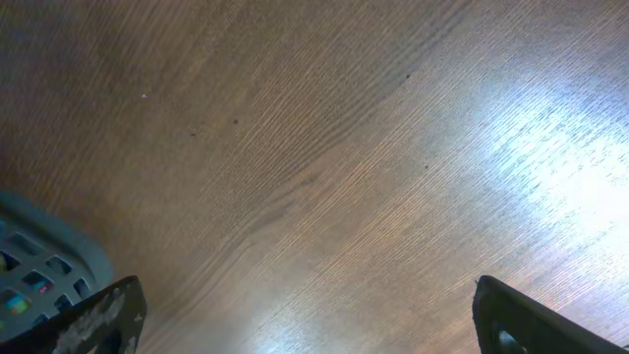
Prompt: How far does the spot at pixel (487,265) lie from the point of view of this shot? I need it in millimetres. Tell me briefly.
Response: Estimated at 314 mm.

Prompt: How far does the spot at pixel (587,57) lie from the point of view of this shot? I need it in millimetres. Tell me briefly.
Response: Estimated at 243 mm.

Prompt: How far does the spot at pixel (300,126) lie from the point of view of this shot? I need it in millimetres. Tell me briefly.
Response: Estimated at 274 mm.

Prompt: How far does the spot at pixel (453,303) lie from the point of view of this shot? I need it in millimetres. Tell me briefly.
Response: Estimated at 333 mm.

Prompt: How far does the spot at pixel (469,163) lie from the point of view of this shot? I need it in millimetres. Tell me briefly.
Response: Estimated at 278 mm.

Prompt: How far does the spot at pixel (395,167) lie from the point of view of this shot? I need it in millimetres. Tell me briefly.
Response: Estimated at 283 mm.

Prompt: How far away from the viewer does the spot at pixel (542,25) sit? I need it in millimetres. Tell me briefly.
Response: About 237 mm from the camera.

